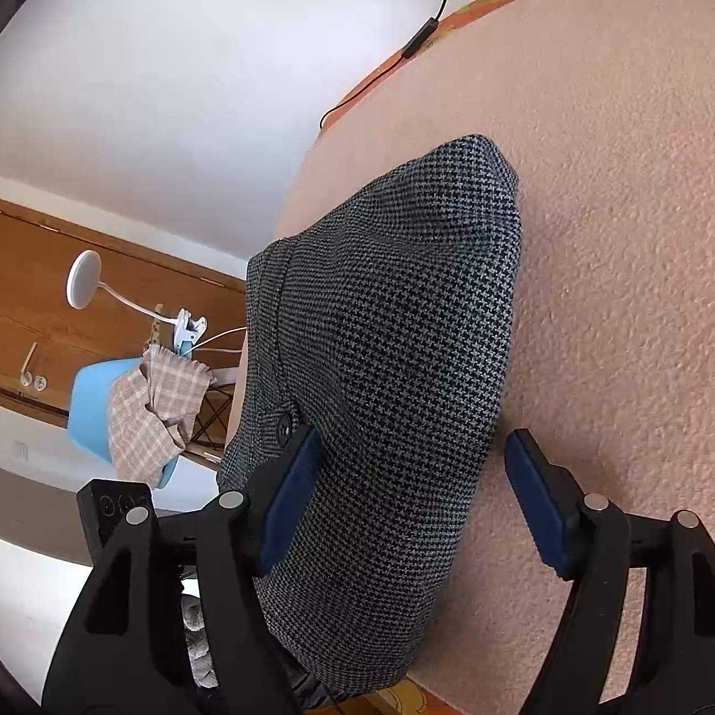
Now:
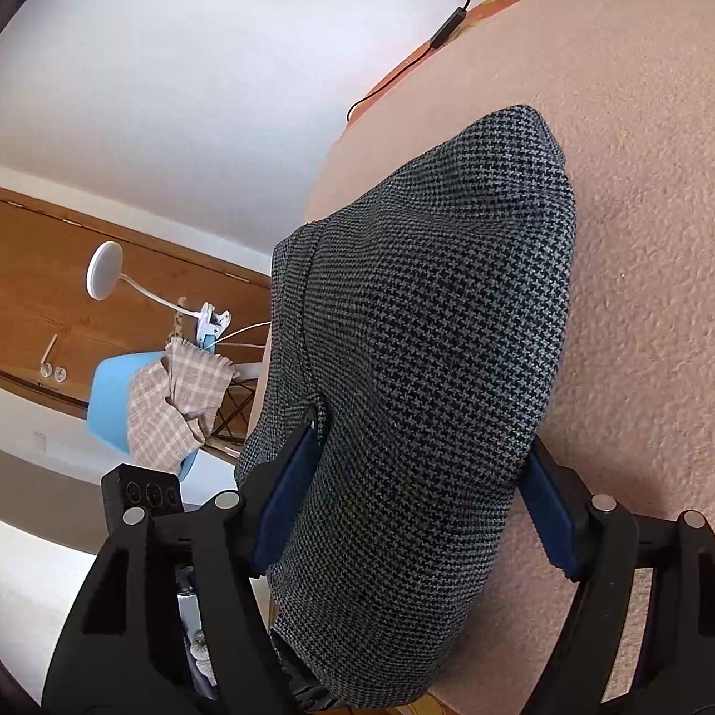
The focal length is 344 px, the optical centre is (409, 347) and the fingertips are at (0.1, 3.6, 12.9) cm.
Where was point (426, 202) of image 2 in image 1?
[387, 225]
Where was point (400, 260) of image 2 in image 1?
[362, 283]
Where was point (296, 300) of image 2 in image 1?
[271, 315]
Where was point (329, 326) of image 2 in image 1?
[301, 341]
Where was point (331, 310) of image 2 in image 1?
[302, 326]
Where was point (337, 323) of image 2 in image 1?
[308, 338]
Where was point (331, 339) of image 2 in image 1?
[303, 353]
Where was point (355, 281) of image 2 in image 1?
[324, 301]
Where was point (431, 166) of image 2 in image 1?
[392, 191]
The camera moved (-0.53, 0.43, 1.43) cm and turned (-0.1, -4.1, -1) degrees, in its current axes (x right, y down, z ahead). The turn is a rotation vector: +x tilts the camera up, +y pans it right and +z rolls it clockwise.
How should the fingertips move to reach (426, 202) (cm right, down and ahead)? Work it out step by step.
Same point in image 1: (387, 225)
Lens distortion: too large to triangulate
Depth ≈ 12.6 cm
Right of the camera ≈ 0.6 cm
Down from the camera ≈ -5.7 cm
From the fingertips = (right, down, depth) - fingertips = (0.6, -5.7, 12.6) - (0.1, 3.6, 12.9) = (0.5, -9.3, -0.3) cm
Would the fingertips close on that exact spot? no
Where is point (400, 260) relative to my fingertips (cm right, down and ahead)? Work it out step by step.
Same point in image 1: (362, 283)
Lens distortion: small
Corrected for the turn = (362, 283) rotated by (0.1, 4.1, 1) degrees = (388, 282)
Disparity in y = 282 - 260 = 22 px
Pixels from centre = 282 - 347 = -65 px
Depth = (focal length × move down - pixels from centre × move ahead) / disparity = (344 × 0.43 - (-65) × 1.43) / 22 = (147.92 - (-92.95)) / 22 = 240.87 / 22 = 10.9 cm
Right of the camera = (x - centre x) × depth / focal length = (400 - 409) × 10.9 / 344 = -0.3 cm
Down from the camera = (y - centre y) × depth / focal length = (260 - 347) × 10.9 / 344 = -2.8 cm
From the fingertips = (right, down, depth) - fingertips = (-0.3, -2.8, 10.9) - (0.1, 3.6, 12.9) = (-0.4, -6.4, -2.0) cm
Would the fingertips close on that exact spot? no
